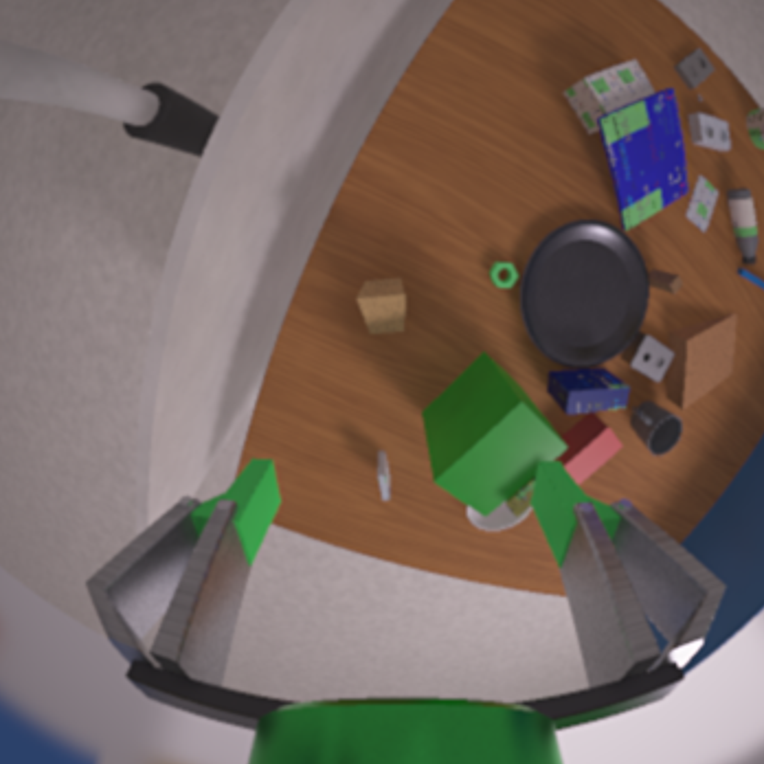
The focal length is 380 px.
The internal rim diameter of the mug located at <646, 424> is 7.4 cm.
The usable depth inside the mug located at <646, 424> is 6.4 cm.
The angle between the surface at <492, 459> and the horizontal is 0°.
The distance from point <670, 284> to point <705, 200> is 20.7 cm.
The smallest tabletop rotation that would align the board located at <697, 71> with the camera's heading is 40°.
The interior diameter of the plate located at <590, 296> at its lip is 21.4 cm.
